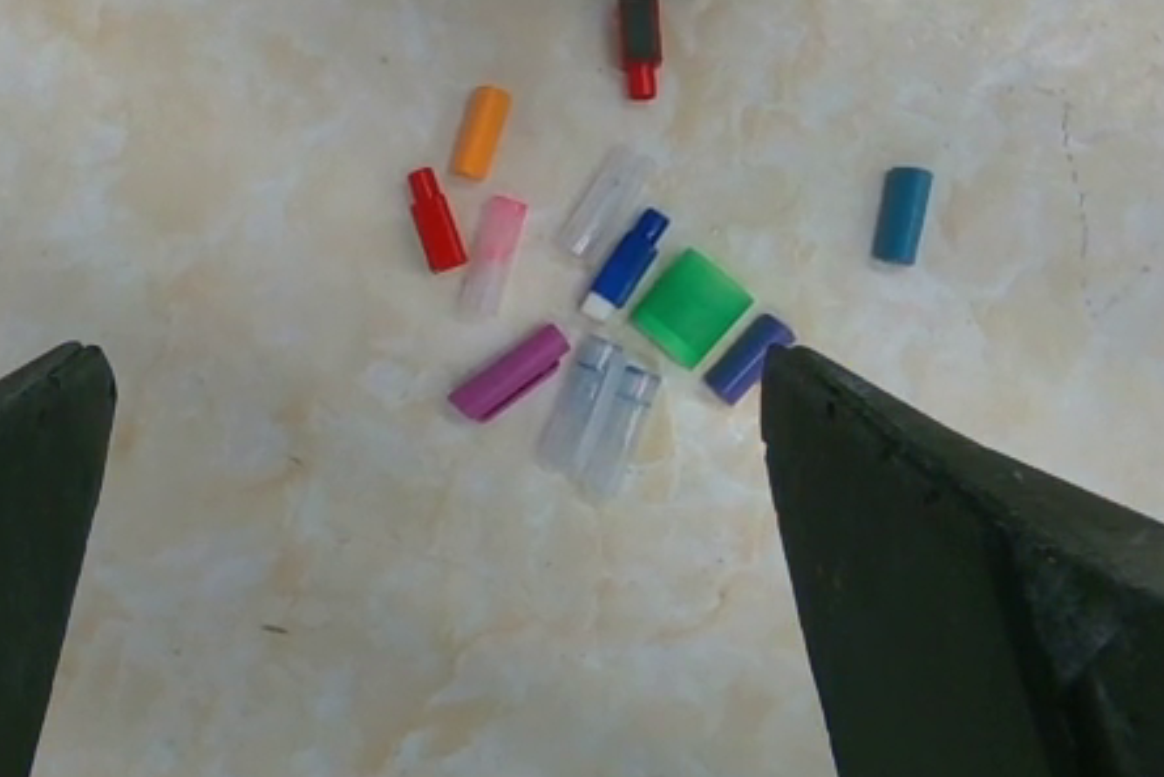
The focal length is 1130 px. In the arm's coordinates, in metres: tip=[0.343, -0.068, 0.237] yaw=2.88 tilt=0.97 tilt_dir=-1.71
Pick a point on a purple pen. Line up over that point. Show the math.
Purple pen: at (524, 364)
Where the gripper would land: (552, 357)
Error right in the picture ~ -0.009 m
Error up in the picture ~ -0.002 m
Picture right, in the arm's axes = (cos(yaw), sin(yaw)) = (cos(2.88), sin(2.88)) = (-0.966, 0.259)
Picture up, in the arm's axes = (-sin(yaw), cos(yaw)) = (-0.259, -0.966)
Move = error right * picture right + error up * picture up = -0.009 * (-0.966, 0.259) + (-0.002) * (-0.259, -0.966) = (0.009, 0.000) m
Goal = tip + move = (0.343, -0.068) + (0.009, 0.000) = (0.352, -0.068) m
Length of the move = sqrt(0.009**2 + 0.000**2) = 0.009 m
Lined up before the move (within 0.02 m)? 0.009 < 0.02, so yes
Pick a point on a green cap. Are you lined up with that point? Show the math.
Green cap: at (694, 302)
Where the gripper would land: (552, 357)
Error right in the picture ~ 0.045 m
Error up in the picture ~ 0.017 m
Picture right, in the arm's axes = (cos(yaw), sin(yaw)) = (cos(2.88), sin(2.88)) = (-0.966, 0.259)
Picture up, in the arm's axes = (-sin(yaw), cos(yaw)) = (-0.259, -0.966)
Move = error right * picture right + error up * picture up = 0.045 * (-0.966, 0.259) + 0.017 * (-0.259, -0.966) = (-0.048, -0.005) m
Goal = tip + move = (0.343, -0.068) + (-0.048, -0.005) = (0.295, -0.073) m
Length of the move = sqrt((-0.048)**2 + (-0.005)**2) = 0.048 m
Lined up (within 0.02 m)? 0.048 >= 0.02, so no
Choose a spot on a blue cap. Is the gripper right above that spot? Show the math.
Blue cap: at (733, 372)
Where the gripper would land: (552, 357)
Error right in the picture ~ 0.057 m
Error up in the picture ~ -0.004 m
Picture right, in the arm's axes = (cos(yaw), sin(yaw)) = (cos(2.88), sin(2.88)) = (-0.966, 0.259)
Picture up, in the arm's axes = (-sin(yaw), cos(yaw)) = (-0.259, -0.966)
Move = error right * picture right + error up * picture up = 0.057 * (-0.966, 0.259) + (-0.004) * (-0.259, -0.966) = (-0.054, 0.019) m
Goal = tip + move = (0.343, -0.068) + (-0.054, 0.019) = (0.289, -0.049) m
Length of the move = sqrt((-0.054)**2 + 0.019**2) = 0.057 m
Lined up (within 0.02 m)? 0.057 >= 0.02, so no
